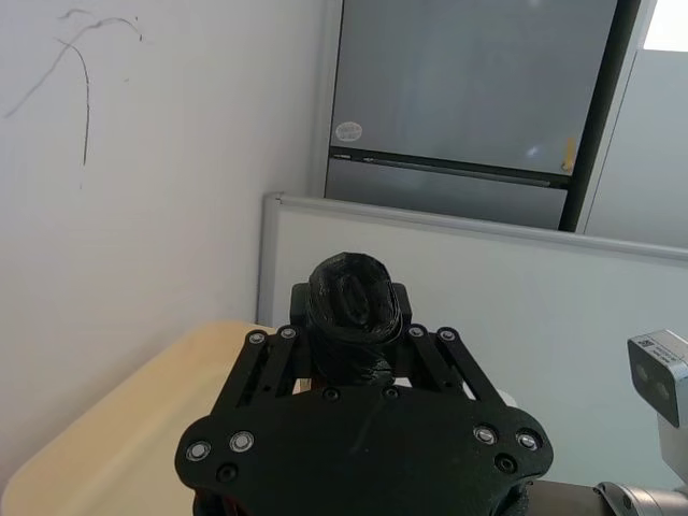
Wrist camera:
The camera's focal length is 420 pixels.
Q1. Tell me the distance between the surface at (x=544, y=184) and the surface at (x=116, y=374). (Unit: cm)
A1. 112.8 cm

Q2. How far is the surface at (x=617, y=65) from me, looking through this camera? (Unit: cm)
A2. 107.6 cm

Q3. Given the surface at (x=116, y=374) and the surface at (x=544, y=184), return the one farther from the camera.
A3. The surface at (x=544, y=184)

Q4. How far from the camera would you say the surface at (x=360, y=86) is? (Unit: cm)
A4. 121.8 cm

